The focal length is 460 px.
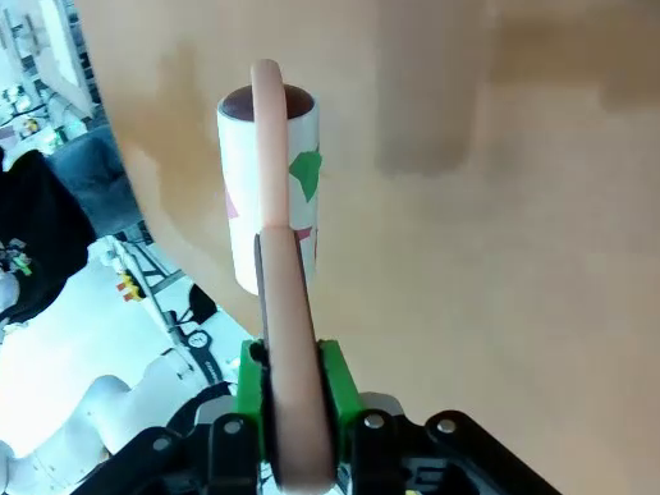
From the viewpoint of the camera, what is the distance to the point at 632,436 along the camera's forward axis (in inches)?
8.60

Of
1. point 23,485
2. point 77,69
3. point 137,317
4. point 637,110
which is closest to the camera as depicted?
point 637,110

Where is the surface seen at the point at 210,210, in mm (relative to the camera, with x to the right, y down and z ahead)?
(-150, -47, 571)

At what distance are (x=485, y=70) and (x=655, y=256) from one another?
115 mm

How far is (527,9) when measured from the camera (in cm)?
16.7

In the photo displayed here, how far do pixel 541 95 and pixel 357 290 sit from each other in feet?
0.785

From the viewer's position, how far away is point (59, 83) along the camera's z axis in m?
1.790

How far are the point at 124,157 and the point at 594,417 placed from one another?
807mm

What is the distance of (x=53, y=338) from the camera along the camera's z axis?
10.311ft

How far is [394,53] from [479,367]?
21.3 centimetres

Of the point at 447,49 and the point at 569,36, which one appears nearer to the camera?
the point at 569,36

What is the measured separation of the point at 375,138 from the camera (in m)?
0.283

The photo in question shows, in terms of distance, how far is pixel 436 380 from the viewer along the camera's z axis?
355mm

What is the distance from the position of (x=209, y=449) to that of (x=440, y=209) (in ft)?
0.677

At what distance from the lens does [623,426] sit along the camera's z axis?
0.727ft

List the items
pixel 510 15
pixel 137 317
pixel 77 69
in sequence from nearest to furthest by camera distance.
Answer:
1. pixel 510 15
2. pixel 77 69
3. pixel 137 317

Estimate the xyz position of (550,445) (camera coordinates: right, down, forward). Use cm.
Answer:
(15.7, 13.6, 28.1)

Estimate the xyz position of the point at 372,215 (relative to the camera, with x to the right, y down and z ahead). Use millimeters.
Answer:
(30, -22, 324)

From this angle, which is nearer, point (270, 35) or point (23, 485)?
point (270, 35)

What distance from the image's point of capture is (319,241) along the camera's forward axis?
15.59 inches

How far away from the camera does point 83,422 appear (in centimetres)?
80.3

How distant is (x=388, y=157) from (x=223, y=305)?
520mm

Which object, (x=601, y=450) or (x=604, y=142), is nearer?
(x=604, y=142)
